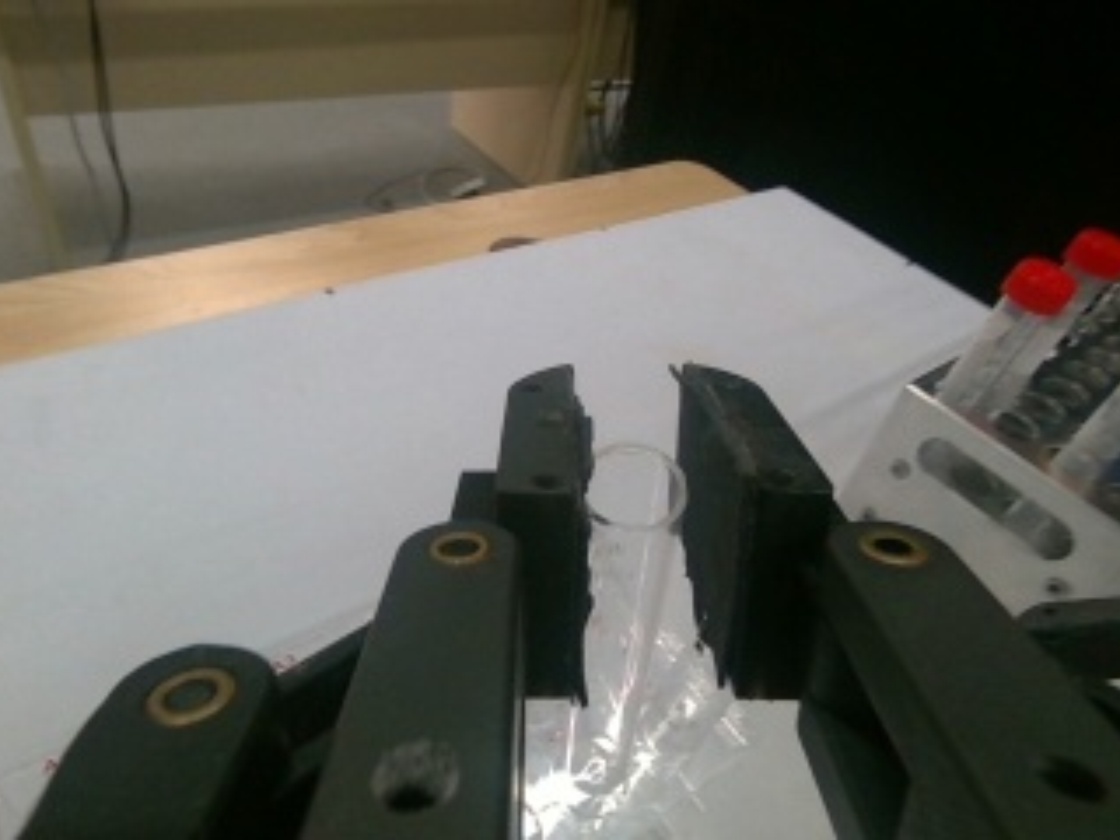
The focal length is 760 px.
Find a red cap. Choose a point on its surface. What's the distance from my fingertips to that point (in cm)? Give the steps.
Where the fingertips would meet: at (616, 433), depth ~ 11.2 cm
Red cap: at (1037, 285), depth ~ 26.4 cm
Forward = object depth - fingertip depth = 26.4 - 11.2 = 15.2 cm
Right of the fingertips ~ 16.1 cm
Down from the fingertips ~ -4.9 cm
Distance = sqrt(forward**2 + right**2 + down**2) = sqrt(15.2**2 + 16.1**2 + (-4.9)**2) = 22.7 cm
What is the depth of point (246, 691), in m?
0.059
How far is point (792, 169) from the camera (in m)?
1.234
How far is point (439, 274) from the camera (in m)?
0.451
